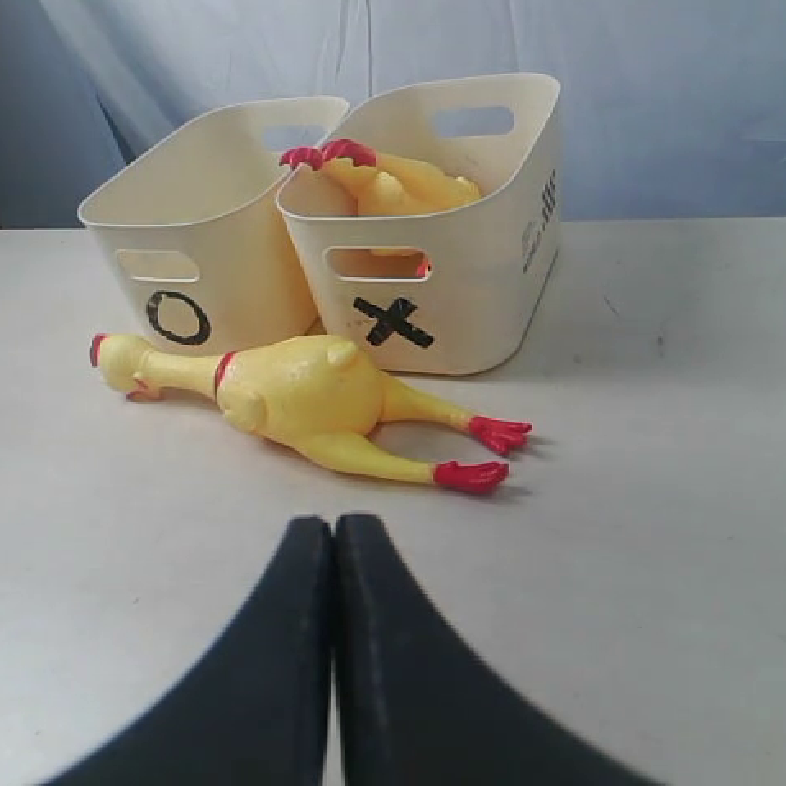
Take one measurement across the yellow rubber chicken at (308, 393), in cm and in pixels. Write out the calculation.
True size ≈ 8.2 cm
Edges: (290, 446), (329, 335)
Size in the image = sqrt((329 - 290)^2 + (446 - 335)^2) = 118 px
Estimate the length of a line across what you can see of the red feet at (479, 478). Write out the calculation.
True size ≈ 4.5 cm
Edges: (434, 478), (506, 478)
Size in the image = 506 - 434 = 72 px
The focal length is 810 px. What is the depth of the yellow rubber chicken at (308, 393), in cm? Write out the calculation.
Distance = focal length * true size / size in the image = 810 * 8.2 / 118 = 56.3 cm
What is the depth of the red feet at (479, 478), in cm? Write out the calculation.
Distance = focal length * true size / size in the image = 810 * 4.5 / 72 = 50.6 cm
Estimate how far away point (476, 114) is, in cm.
73.6
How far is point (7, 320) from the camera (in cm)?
87.3
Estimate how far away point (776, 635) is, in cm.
39.1
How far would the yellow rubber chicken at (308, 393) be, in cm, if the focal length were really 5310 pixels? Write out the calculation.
Distance = focal length * true size / size in the image = 5310 * 8.2 / 118 = 369.0 cm
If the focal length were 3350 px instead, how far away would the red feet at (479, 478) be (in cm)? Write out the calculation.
Distance = focal length * true size / size in the image = 3350 * 4.5 / 72 = 209.4 cm
